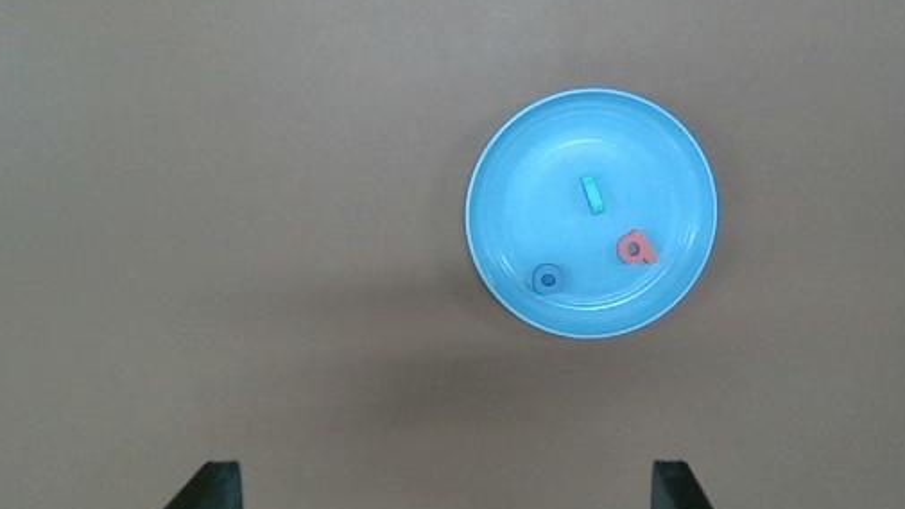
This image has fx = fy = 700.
* **lateral gap to the blue plate @ (x=592, y=205):** 8.9 centimetres right
* **the blue plate @ (x=592, y=205) height off gripper centerline, wrist view:** 3.5 centimetres up
* **the blue plate @ (x=592, y=205) camera depth:** 55.6 centimetres
